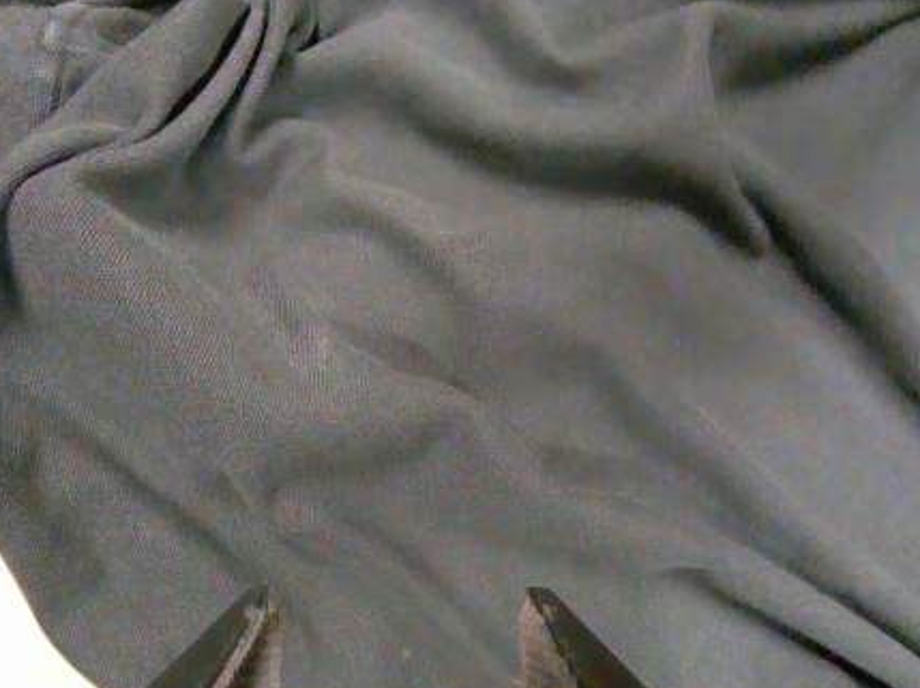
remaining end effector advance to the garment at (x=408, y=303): 127 mm.
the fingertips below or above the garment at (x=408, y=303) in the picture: Below.
